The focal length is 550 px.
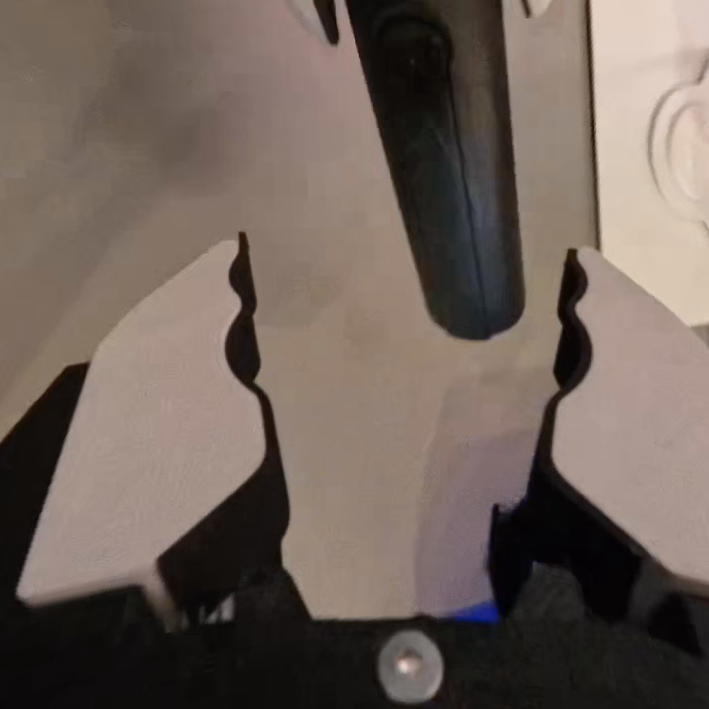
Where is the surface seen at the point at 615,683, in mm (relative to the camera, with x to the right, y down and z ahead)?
(23, 28, 51)

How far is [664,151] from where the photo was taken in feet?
1.03

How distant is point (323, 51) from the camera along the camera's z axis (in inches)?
9.60

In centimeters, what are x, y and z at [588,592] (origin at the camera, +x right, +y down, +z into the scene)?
(3.0, 2.9, 7.2)

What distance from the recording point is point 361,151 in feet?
0.85

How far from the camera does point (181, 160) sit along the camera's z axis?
0.23m

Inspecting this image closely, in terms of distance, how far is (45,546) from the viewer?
70 mm

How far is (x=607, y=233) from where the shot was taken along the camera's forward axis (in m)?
0.31

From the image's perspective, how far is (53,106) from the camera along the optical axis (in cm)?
21.5

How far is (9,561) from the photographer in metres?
0.07

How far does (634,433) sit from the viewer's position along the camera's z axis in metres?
0.08
